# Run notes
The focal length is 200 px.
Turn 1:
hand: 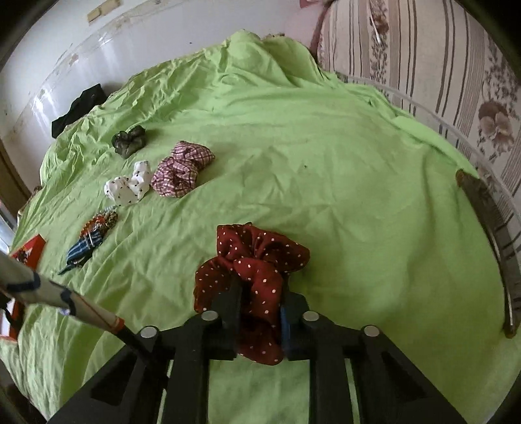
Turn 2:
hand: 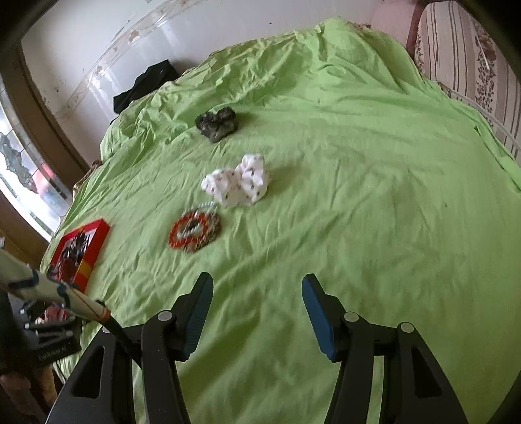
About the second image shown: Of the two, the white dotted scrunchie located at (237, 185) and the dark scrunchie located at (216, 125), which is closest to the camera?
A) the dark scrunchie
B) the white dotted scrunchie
B

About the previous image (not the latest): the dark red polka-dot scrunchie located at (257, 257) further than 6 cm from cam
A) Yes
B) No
A

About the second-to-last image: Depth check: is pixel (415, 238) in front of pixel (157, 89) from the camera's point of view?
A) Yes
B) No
A

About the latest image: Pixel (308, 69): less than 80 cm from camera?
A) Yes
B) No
A

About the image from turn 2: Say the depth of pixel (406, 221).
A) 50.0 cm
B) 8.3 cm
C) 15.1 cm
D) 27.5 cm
C

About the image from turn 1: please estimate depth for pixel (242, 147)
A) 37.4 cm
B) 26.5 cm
B

